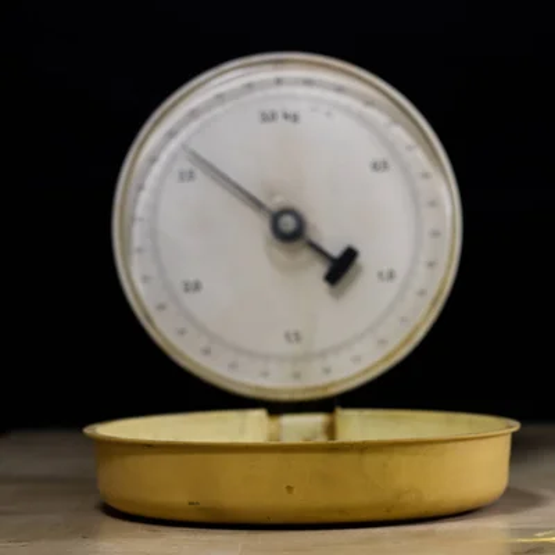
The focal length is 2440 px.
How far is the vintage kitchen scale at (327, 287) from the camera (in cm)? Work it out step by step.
Opposite edges: (300, 53), (300, 524)
True span ≈ 25.1 cm
Span in the image = 524 - 53 = 471 px
Distance from the camera = focal length · true span / span in the image = 2440 · 25.1 / 471 = 130.0 cm
